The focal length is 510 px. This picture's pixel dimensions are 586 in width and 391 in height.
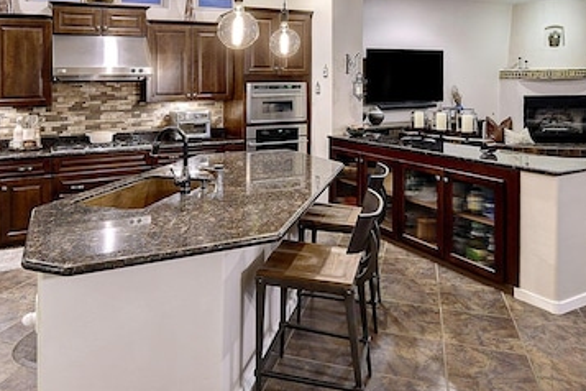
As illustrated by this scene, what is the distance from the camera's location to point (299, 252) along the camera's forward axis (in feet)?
8.32

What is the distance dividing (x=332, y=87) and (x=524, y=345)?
11.0ft

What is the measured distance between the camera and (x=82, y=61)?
4.82 m

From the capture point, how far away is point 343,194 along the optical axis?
5615 mm

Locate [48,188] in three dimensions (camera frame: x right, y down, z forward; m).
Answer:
(-2.31, -0.07, 4.67)

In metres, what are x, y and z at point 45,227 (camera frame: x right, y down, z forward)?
(-1.03, 0.13, 2.06)

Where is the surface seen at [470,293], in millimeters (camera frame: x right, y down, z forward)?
(1265, 690, 3856)

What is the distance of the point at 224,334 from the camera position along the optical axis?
2.12 metres

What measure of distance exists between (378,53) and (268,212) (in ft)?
17.7

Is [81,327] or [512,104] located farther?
[512,104]

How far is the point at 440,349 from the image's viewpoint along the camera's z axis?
3015mm

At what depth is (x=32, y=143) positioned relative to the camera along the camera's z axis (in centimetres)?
480

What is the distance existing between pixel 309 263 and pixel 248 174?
1094 millimetres

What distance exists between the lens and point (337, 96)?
18.5ft

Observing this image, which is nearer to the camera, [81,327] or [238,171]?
[81,327]

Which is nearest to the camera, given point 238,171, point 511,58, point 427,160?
point 238,171

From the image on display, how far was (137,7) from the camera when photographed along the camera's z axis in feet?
16.4

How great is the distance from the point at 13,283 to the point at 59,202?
175 cm

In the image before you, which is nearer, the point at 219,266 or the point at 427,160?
the point at 219,266

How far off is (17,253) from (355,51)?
403cm

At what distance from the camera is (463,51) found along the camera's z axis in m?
8.11

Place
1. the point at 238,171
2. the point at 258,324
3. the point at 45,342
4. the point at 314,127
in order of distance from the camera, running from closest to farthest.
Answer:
the point at 45,342, the point at 258,324, the point at 238,171, the point at 314,127

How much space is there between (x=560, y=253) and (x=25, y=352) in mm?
3325
